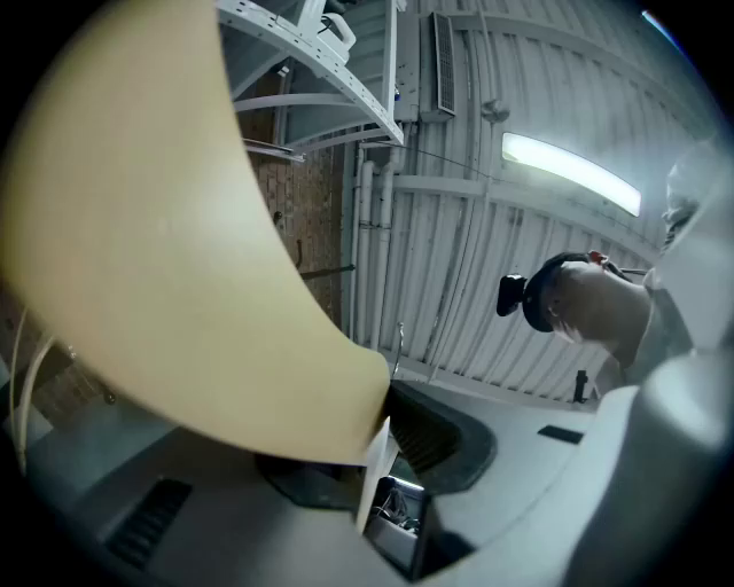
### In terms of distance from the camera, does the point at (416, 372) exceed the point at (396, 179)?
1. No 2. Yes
2

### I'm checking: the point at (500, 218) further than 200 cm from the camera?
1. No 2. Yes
1

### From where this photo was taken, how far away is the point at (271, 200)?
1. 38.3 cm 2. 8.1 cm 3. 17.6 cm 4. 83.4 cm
4

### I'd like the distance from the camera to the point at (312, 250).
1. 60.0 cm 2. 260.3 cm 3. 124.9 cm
3

